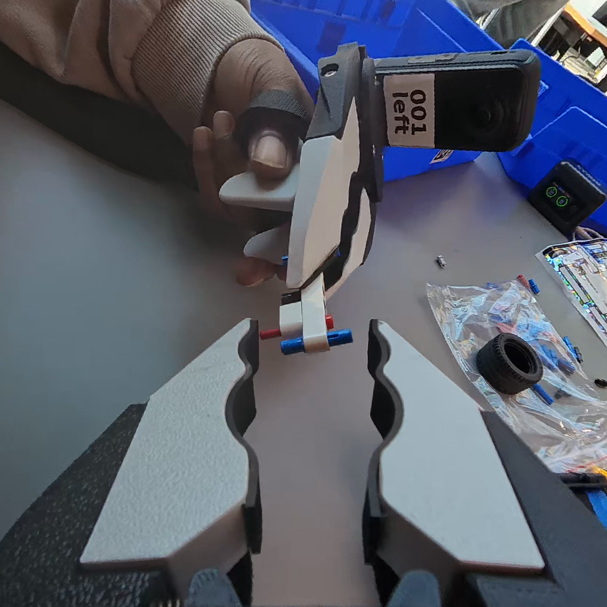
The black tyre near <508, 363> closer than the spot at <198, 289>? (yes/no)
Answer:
No.
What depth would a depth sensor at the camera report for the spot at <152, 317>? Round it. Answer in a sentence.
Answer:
The distance from the camera to the spot at <152, 317> is 21 centimetres.
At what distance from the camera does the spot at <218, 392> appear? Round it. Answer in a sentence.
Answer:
The camera sees the spot at <218, 392> at a depth of 10 centimetres.
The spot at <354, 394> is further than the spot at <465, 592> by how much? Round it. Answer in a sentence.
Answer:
The offset in depth of the spot at <354, 394> relative to the spot at <465, 592> is 17 centimetres.
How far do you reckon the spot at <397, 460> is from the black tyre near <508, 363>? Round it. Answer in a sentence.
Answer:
Going straight from the spot at <397, 460> to the black tyre near <508, 363> covers 23 centimetres.
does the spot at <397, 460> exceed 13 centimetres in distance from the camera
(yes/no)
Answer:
No.
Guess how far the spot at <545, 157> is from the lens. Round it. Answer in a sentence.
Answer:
The camera is separated from the spot at <545, 157> by 55 centimetres.
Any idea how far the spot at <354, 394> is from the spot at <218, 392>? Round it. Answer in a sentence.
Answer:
The distance separating the spot at <354, 394> and the spot at <218, 392> is roughly 15 centimetres.
